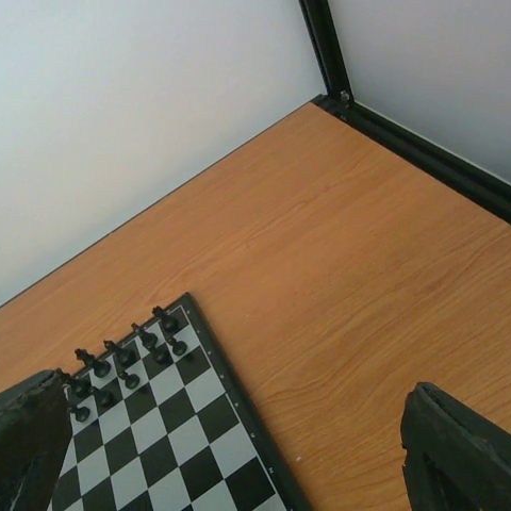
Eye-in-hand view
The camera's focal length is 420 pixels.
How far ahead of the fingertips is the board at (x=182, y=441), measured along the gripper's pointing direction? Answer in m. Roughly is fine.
0.17m
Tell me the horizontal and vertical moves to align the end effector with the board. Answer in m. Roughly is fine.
0.05m left and 0.24m down
